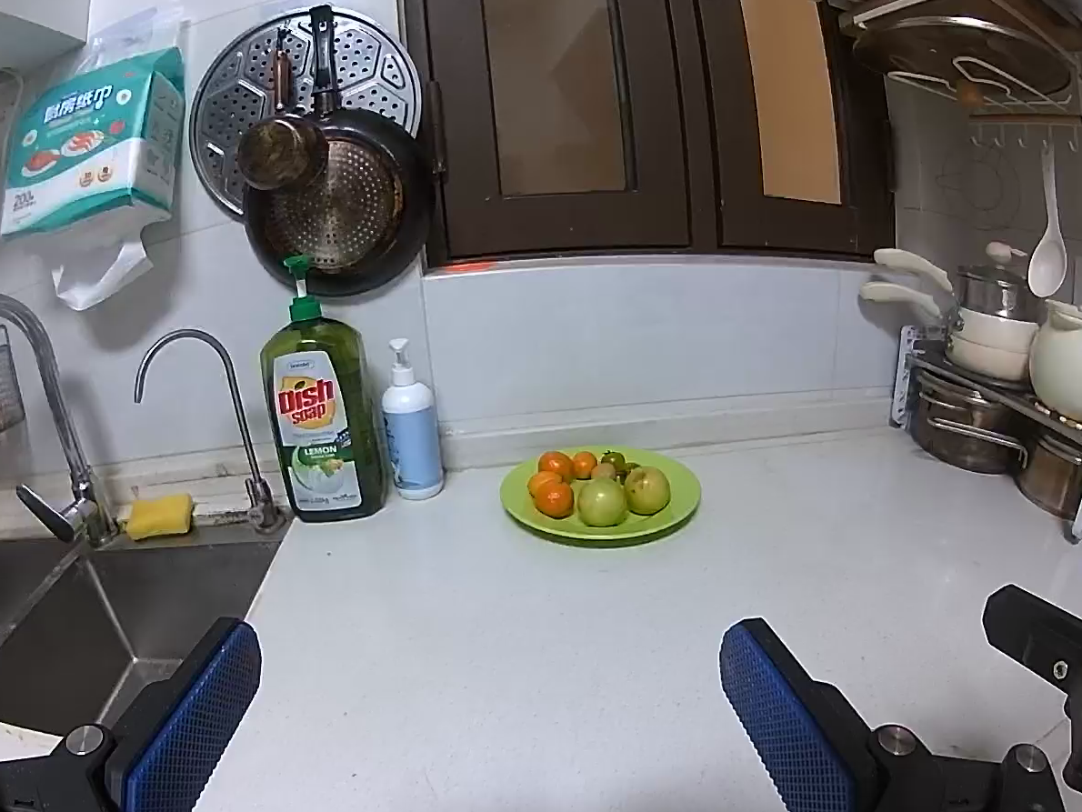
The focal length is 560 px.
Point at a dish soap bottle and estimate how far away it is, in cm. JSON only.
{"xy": [312, 365], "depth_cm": 54.5}
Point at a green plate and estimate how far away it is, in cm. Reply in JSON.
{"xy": [519, 504], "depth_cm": 58.7}
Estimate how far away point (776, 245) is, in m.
0.703
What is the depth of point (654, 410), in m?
0.719
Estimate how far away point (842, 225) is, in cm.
69.0
